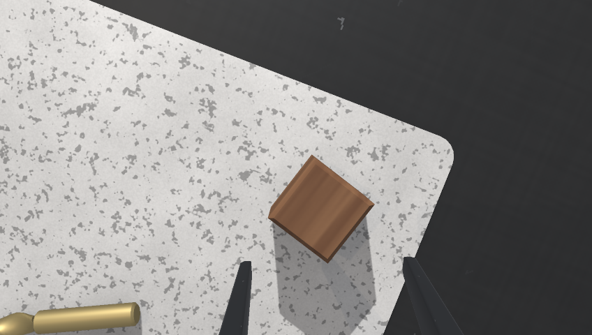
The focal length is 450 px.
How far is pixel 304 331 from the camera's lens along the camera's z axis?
0.182 m

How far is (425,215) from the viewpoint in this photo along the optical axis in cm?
17.9

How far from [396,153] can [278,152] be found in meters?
0.046

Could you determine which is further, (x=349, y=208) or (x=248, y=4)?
(x=248, y=4)

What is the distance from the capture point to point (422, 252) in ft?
0.593

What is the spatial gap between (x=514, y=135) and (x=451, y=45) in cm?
4.3

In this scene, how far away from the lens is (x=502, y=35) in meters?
0.175

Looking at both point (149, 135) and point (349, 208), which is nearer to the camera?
point (349, 208)

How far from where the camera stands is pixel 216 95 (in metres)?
0.175

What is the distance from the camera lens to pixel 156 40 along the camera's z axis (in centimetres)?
17.3

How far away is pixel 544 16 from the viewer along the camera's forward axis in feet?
0.571

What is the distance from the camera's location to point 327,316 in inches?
7.15

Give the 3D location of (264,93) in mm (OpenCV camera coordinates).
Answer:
(-12, -29, 175)

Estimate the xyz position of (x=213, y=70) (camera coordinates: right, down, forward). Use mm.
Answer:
(-31, -37, 174)

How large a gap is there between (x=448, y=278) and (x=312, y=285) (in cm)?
5.5

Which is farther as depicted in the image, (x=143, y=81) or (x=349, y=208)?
(x=143, y=81)

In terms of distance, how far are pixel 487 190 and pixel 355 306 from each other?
0.228ft

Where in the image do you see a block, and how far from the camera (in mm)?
[320,209], 152 mm
